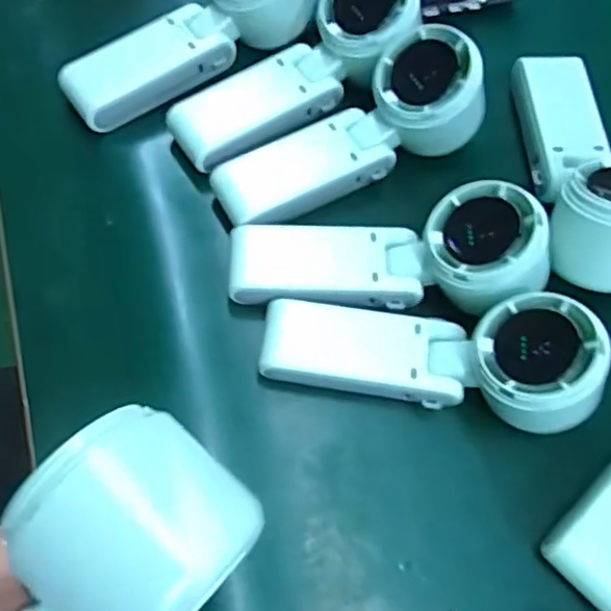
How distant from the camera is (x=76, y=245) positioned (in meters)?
0.352

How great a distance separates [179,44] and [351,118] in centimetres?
11.4

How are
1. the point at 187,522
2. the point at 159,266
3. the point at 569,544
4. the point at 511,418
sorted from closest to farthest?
the point at 187,522 → the point at 569,544 → the point at 511,418 → the point at 159,266

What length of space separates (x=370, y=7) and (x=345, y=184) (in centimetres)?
10.7

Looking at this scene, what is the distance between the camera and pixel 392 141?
0.375 meters

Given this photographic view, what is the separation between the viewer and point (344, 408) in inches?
12.66

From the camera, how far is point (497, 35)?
0.434 meters

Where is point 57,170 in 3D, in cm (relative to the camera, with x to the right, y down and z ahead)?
(-15.1, -8.2, 37.7)

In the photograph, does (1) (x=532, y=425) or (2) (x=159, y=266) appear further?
(2) (x=159, y=266)

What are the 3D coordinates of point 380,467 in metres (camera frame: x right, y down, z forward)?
(0.038, 0.083, 0.310)

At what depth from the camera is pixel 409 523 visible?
0.299 m

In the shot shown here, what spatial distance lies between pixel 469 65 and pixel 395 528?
0.246m

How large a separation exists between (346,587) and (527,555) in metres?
0.092

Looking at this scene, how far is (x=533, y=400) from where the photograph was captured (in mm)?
277

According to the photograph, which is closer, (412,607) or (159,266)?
(412,607)

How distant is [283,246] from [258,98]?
0.332ft

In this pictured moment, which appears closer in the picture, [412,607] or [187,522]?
[187,522]

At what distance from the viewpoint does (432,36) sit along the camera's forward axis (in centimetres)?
35.4

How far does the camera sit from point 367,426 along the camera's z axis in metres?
0.318

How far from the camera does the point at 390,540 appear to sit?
0.969 feet

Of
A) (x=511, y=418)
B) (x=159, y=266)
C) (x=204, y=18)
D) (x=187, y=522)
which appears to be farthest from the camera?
(x=204, y=18)

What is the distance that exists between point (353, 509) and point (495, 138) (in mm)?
255

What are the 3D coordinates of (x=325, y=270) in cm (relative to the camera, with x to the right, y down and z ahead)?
(1.0, -1.8, 33.1)
